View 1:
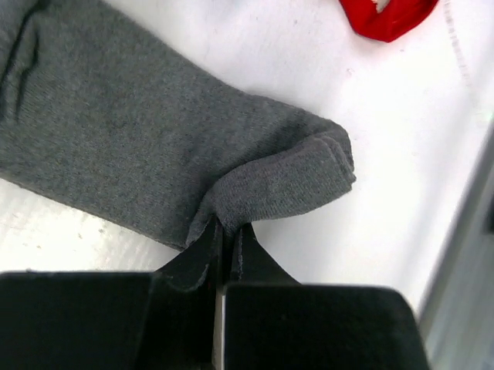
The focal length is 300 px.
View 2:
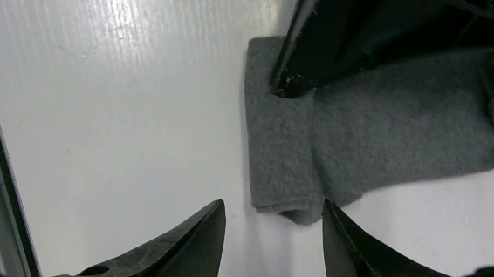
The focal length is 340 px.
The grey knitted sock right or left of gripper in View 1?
left
